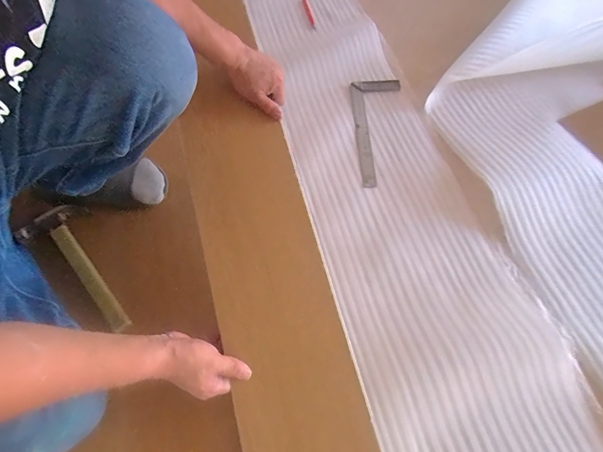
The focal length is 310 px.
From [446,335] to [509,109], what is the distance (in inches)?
21.86

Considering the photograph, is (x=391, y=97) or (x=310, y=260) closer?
(x=310, y=260)

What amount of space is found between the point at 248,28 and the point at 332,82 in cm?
24.1

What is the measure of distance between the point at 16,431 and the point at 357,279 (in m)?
0.49

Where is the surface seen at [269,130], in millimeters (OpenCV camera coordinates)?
(-56, -171, 547)

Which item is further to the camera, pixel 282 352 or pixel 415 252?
pixel 415 252

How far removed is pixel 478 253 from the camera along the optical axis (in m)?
0.57

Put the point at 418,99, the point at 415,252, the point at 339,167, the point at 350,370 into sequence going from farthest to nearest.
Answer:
1. the point at 418,99
2. the point at 339,167
3. the point at 415,252
4. the point at 350,370

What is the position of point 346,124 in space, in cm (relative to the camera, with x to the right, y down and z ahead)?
(10.7, -23.9, 71.7)

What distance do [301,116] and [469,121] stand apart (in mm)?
393

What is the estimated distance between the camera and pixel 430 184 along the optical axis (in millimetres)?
636

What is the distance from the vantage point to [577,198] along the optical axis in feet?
1.97

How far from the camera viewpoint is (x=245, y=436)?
1.407ft

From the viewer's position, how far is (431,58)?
1164mm

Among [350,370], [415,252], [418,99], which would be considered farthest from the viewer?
[418,99]

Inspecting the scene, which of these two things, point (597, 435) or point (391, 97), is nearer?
point (597, 435)

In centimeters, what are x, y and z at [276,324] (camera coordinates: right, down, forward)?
(-3.8, 15.2, 47.7)

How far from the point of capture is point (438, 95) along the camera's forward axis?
721mm

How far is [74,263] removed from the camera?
0.56 metres

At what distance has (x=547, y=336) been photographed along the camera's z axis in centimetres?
49.5

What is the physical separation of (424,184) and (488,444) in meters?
0.45

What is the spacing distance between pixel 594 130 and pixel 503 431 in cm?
72.6

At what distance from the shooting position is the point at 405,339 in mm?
503
